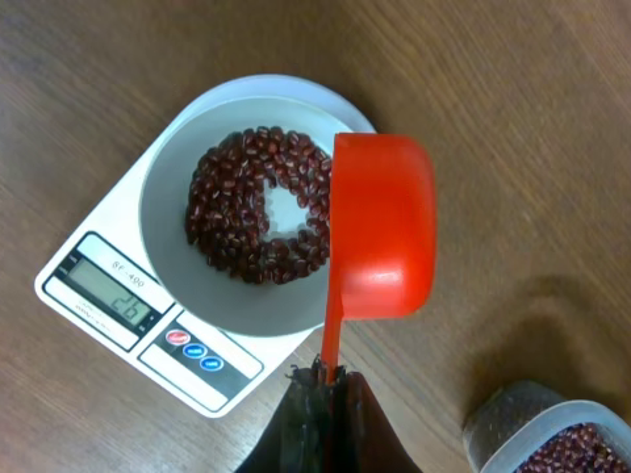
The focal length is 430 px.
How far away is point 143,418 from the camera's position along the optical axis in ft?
1.045

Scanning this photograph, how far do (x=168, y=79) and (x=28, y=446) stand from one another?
0.913 ft

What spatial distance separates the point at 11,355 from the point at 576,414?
0.380 meters

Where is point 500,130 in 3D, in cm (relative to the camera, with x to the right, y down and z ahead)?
(13.1, -7.5, 29.5)

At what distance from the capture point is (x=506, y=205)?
1.009 feet

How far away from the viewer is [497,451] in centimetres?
27.5

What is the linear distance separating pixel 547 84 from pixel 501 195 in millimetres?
83

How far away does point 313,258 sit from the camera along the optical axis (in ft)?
0.838

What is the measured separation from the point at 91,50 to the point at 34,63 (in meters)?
0.034

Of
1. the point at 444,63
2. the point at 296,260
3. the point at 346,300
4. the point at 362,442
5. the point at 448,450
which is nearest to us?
the point at 362,442

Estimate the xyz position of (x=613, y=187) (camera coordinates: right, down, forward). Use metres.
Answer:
(0.228, -0.038, 0.312)

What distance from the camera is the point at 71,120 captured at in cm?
27.0

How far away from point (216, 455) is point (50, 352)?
14.1 cm

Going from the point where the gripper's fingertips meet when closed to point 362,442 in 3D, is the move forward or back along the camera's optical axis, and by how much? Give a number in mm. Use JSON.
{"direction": "back", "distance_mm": 33}

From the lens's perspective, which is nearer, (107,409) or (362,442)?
(362,442)

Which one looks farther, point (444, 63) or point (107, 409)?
point (107, 409)

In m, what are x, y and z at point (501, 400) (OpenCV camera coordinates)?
(0.146, 0.128, 0.326)

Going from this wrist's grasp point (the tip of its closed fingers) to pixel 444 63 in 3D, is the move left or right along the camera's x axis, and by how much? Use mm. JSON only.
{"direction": "right", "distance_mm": 83}

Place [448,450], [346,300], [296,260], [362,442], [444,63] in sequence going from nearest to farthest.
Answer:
1. [362,442]
2. [346,300]
3. [296,260]
4. [444,63]
5. [448,450]

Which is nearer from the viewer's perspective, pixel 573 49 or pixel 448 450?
pixel 573 49

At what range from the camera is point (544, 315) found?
330 mm

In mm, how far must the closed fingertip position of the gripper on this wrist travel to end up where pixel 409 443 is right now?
293

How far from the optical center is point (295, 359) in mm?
318

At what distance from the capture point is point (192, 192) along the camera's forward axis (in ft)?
0.788

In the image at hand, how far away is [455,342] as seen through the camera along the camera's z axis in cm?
32.8

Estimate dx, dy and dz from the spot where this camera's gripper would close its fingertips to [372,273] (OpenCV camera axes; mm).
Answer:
(10, -25, 15)

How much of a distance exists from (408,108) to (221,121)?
135 mm
